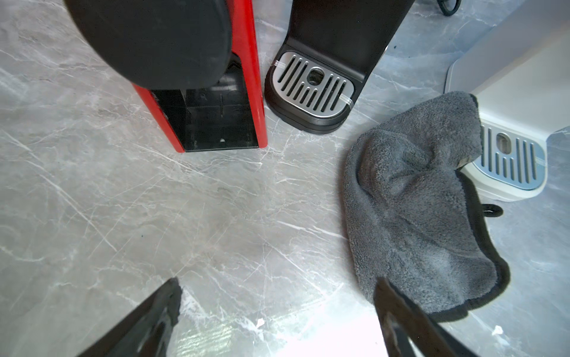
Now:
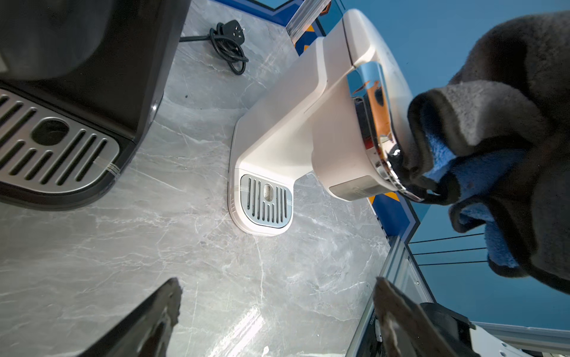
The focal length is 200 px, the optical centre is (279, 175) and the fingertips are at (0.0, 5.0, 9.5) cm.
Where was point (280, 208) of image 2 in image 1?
[524, 166]
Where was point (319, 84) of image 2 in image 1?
out of view
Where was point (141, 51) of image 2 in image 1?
out of view
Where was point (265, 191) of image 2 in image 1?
[500, 142]
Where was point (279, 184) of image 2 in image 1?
[522, 136]
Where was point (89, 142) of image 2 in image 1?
[335, 83]
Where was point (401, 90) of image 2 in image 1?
out of view
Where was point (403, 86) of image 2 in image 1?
out of view
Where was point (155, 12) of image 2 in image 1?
out of view
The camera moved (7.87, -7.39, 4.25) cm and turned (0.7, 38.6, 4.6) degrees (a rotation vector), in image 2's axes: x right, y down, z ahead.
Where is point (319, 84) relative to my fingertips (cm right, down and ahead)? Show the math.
In image 1: out of view, so can't triangulate
Depth ≈ 20.3 cm
Right of the camera ≈ 4.1 cm
Down from the camera ≈ -8.7 cm
From the fingertips = (right, down, depth) − fingertips = (4.1, -8.7, 20.3) − (0.0, 5.0, 9.5) = (4.1, -13.7, 10.8) cm
Would the fingertips close on that exact spot? no
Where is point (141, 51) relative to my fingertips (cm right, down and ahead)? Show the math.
In image 1: out of view, so can't triangulate
Depth ≈ 15.5 cm
Right of the camera ≈ -10.7 cm
Down from the camera ≈ -9.0 cm
From the fingertips = (right, down, depth) − fingertips = (-10.7, -9.0, 15.5) − (0.0, 5.0, 9.5) = (-10.7, -14.0, 6.0) cm
Would the fingertips close on that exact spot? no
